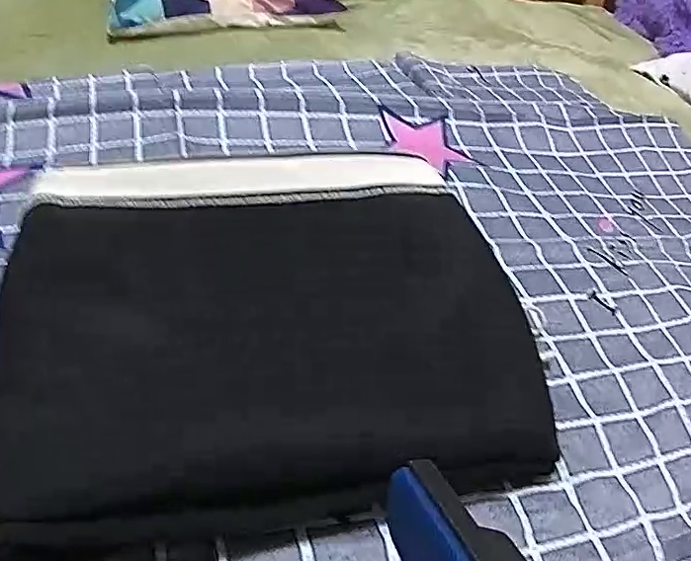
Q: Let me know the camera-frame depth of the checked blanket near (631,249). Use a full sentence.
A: Seen from the camera, the checked blanket near (631,249) lies at a depth of 561 millimeters.
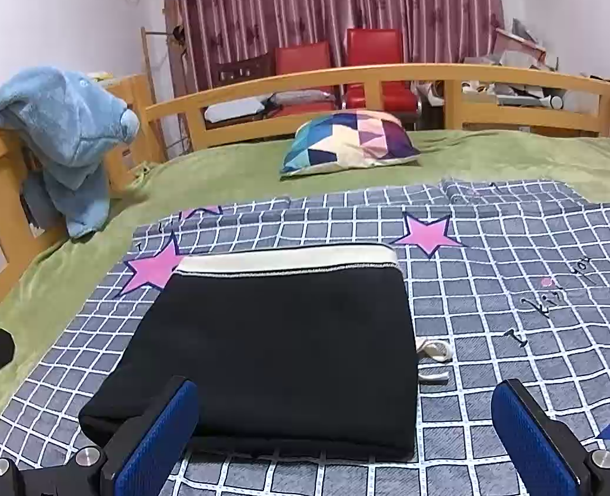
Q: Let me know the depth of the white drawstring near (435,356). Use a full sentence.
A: Seen from the camera, the white drawstring near (435,356) lies at a depth of 351 millimeters.
